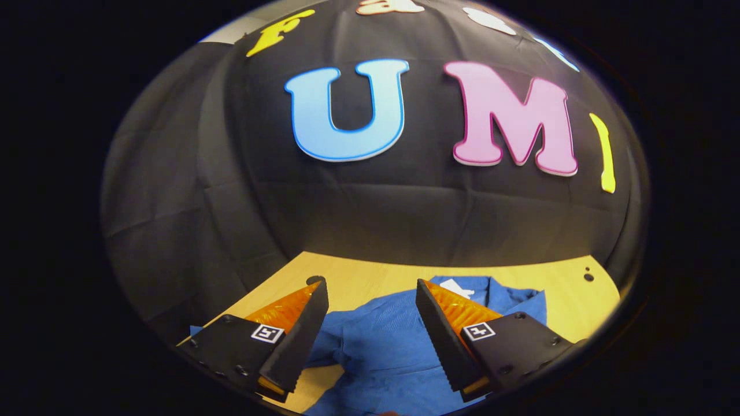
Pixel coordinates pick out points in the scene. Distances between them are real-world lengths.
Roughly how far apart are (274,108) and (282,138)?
0.113 metres

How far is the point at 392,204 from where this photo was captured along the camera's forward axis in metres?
0.444

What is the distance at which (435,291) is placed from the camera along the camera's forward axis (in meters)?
0.121

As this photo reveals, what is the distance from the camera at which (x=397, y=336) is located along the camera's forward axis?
0.899ft

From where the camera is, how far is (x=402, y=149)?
0.382 meters

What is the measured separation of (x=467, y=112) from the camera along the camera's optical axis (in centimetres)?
30.6

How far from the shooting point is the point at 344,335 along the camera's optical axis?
0.902 feet

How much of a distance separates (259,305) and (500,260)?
0.671 metres

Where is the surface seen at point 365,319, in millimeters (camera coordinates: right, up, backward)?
(-11, -249, -320)

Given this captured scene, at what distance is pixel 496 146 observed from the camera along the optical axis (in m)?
0.316

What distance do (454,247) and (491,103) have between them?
16.53 inches

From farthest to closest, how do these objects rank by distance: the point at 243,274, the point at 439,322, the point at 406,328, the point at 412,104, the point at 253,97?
the point at 243,274 > the point at 253,97 > the point at 412,104 > the point at 406,328 > the point at 439,322

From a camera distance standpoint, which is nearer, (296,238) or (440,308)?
(440,308)

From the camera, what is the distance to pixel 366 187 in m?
0.439

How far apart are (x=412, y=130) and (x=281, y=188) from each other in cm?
39.4

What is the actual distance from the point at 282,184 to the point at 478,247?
580 millimetres

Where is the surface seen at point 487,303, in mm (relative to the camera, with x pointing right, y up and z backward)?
(256, -227, -300)

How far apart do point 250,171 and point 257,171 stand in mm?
37

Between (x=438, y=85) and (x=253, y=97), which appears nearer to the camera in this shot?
(x=438, y=85)

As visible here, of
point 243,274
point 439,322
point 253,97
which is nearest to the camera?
point 439,322

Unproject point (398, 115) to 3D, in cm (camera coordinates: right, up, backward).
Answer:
(5.9, 24.0, -35.1)

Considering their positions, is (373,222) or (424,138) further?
(373,222)

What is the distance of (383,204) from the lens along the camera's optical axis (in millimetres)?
449
